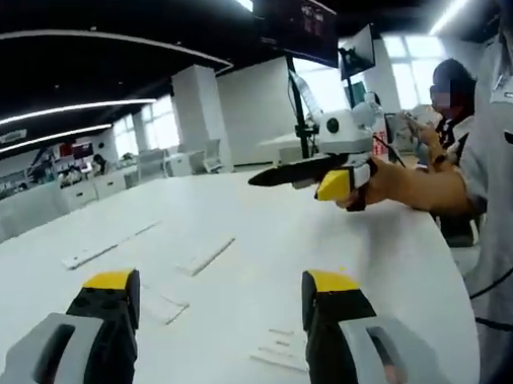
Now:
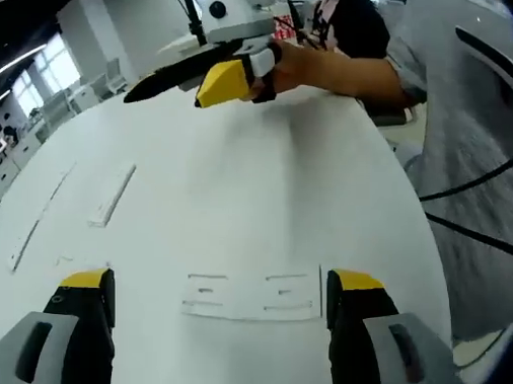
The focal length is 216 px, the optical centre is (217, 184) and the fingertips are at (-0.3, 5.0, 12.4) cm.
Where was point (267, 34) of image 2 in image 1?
[366, 152]
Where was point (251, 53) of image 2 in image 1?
[355, 166]
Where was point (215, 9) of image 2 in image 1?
[331, 125]
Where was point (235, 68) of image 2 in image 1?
[343, 176]
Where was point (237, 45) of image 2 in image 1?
[345, 158]
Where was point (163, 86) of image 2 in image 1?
[279, 180]
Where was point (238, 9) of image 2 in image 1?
[348, 127]
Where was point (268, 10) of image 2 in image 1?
[369, 130]
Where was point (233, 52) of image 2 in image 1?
[342, 164]
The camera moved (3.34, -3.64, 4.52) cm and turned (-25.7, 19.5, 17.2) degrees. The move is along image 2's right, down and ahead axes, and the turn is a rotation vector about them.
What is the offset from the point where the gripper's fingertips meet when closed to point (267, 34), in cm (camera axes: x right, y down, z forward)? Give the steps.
In image 1: (366, 152)
Lens distortion: too large to triangulate
Depth by eye ≈ 19.0 cm
Right of the camera ≈ 5.4 cm
Down from the camera ≈ -16.4 cm
From the fingertips = (right, down, depth) − fingertips = (5.4, -16.4, 19.0) − (-0.3, 5.0, 12.4) = (5.7, -21.4, 6.6) cm
If I closed now, would that point be between the fingertips? no
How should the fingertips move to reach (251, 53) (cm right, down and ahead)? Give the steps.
In image 1: (355, 166)
Lens distortion: too large to triangulate
Depth by eye ≈ 15.6 cm
Right of the camera ≈ 2.9 cm
Down from the camera ≈ -11.1 cm
From the fingertips = (right, down, depth) − fingertips = (2.9, -11.1, 15.6) − (-0.3, 5.0, 12.4) = (3.2, -16.1, 3.2) cm
If I closed now, would that point be between the fingertips? no
